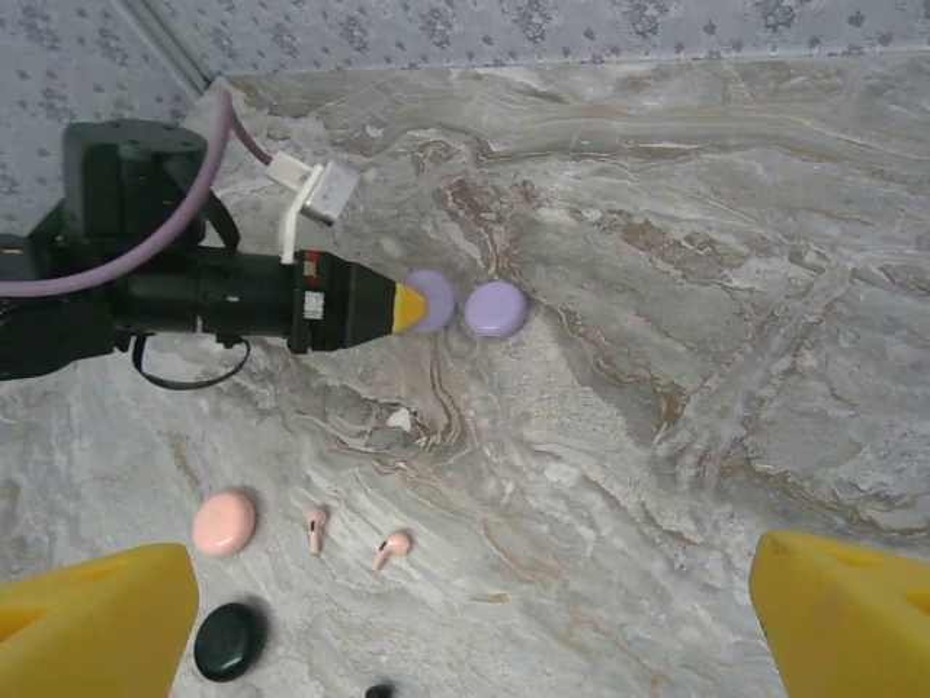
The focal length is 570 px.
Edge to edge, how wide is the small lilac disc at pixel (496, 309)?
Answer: 4.9 cm
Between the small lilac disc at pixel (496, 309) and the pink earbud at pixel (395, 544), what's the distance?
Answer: 18.8 cm
